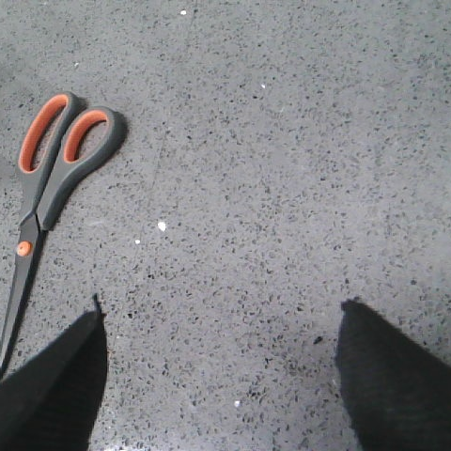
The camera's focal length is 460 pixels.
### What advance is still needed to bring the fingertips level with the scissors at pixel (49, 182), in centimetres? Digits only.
20.2

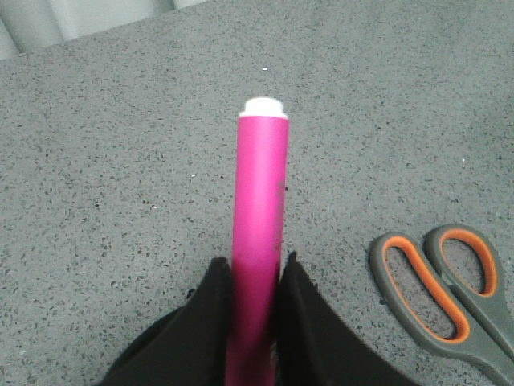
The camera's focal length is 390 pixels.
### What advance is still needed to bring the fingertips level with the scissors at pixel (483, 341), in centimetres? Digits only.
6.7

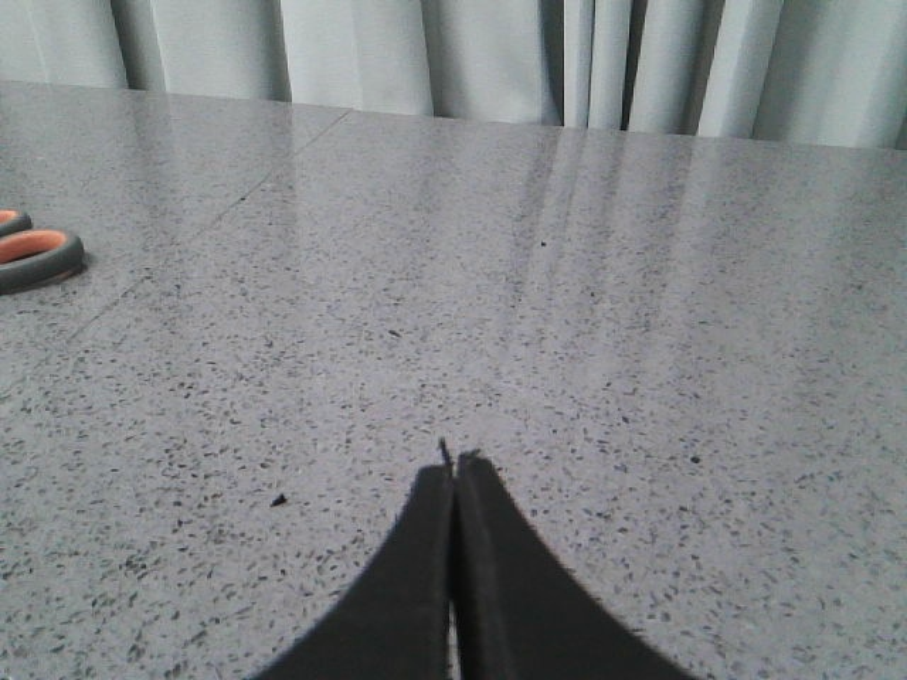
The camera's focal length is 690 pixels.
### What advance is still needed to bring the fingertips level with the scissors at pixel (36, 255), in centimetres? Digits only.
22.9

